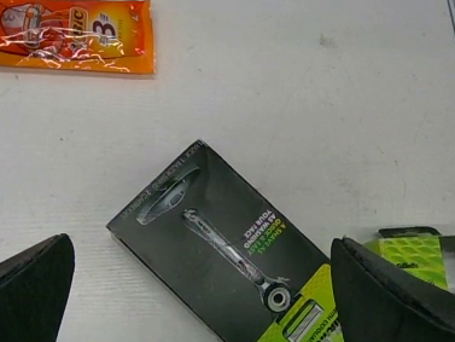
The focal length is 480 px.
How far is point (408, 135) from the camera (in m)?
0.45
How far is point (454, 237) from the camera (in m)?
0.37
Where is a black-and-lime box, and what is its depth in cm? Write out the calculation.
Location: (202, 227)
Edges: (200, 318), (292, 224)
Size in pixels = √((292 − 200)² + (318 − 224)²) = 132 px
Real size ≈ 9.5 cm
Depth = focal length × real size / size in pixels = 480 × 9.5 / 132 = 34.5 cm
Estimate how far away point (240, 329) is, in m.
0.33
